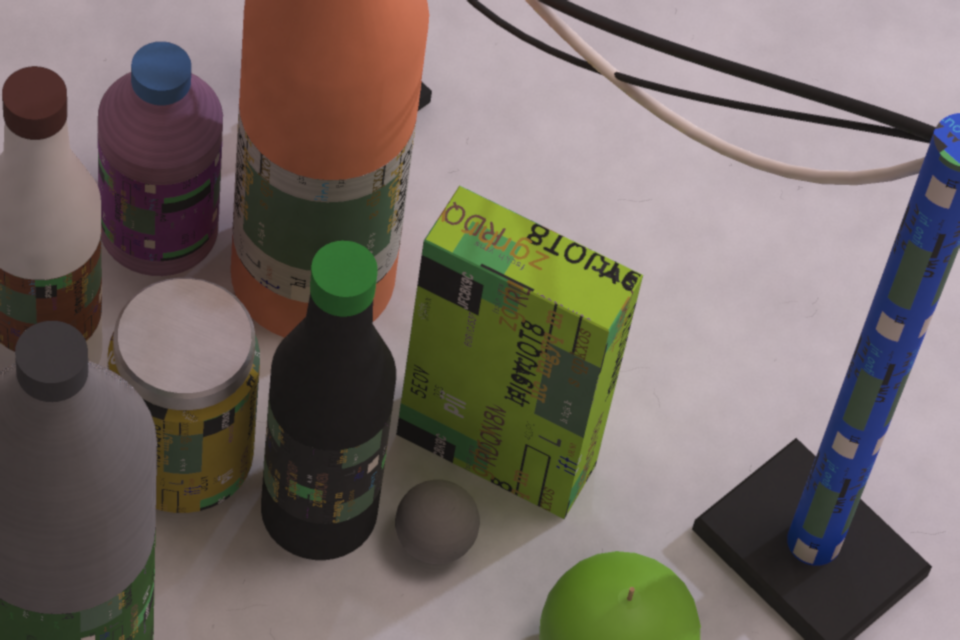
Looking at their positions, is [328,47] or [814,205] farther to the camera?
[814,205]

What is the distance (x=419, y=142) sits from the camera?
183.9 cm

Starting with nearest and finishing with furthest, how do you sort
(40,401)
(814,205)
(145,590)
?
(40,401) → (145,590) → (814,205)

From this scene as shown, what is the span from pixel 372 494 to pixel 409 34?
239 mm

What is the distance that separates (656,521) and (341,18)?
339 mm

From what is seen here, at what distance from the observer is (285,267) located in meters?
1.709

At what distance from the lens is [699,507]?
173.6 cm

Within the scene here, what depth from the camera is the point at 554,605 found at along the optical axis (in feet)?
5.373

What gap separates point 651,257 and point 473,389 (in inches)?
7.40

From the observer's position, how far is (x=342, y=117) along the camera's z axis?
5.215 ft

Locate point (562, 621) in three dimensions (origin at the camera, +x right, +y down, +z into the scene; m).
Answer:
(0.040, 0.146, 1.629)

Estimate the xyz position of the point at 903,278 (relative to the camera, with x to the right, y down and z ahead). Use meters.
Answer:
(0.186, -0.018, 1.478)

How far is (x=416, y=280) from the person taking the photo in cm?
179.2

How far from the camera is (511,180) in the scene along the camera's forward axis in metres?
1.831

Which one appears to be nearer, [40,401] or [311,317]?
[40,401]

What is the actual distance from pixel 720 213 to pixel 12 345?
0.398 m

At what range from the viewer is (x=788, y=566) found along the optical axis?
1706 mm
